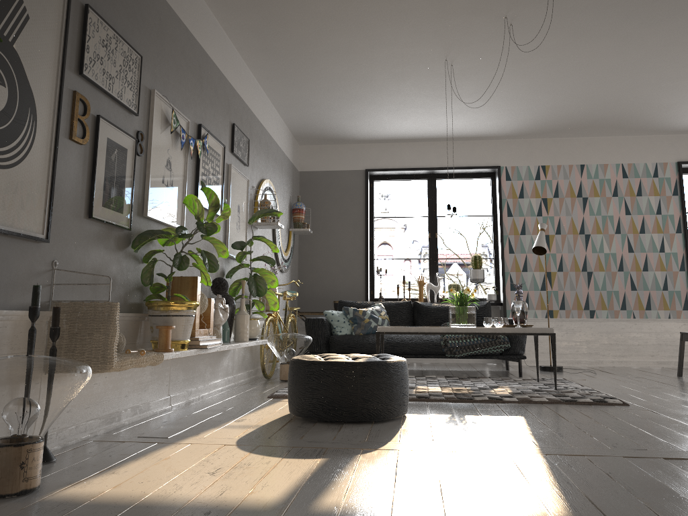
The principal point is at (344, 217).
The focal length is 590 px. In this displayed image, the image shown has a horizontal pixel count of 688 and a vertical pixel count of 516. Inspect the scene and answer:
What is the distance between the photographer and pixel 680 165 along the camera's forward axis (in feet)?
25.4

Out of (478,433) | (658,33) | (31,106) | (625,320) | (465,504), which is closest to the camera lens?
(465,504)

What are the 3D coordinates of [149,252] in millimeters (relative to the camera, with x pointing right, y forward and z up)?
(-1141, 3486, -205)

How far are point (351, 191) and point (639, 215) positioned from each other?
3804 millimetres

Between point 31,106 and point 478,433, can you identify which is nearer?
point 31,106

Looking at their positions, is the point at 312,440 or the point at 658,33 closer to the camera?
the point at 312,440

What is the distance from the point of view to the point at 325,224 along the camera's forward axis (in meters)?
8.21

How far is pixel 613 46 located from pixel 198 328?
433 cm

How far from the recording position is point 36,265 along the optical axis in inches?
99.0

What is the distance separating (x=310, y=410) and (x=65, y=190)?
1.73 metres

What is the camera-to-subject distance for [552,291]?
7709mm

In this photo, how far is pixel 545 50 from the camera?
5.44m

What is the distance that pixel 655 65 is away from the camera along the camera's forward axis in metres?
5.74

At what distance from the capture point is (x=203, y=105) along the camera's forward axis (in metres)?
4.56

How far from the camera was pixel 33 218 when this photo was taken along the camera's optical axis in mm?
2459

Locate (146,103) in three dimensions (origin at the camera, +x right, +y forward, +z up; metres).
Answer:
(-1.19, 3.58, 0.69)

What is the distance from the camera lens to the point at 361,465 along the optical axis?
234cm

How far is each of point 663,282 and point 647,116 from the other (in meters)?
2.12

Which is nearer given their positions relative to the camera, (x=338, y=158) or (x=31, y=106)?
(x=31, y=106)

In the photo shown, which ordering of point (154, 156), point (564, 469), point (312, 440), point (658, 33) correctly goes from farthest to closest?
point (658, 33) → point (154, 156) → point (312, 440) → point (564, 469)

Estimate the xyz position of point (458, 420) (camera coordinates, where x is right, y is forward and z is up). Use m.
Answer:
(0.66, 3.42, -1.17)

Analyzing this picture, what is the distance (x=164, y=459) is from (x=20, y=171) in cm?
130

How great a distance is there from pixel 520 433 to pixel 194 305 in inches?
74.2
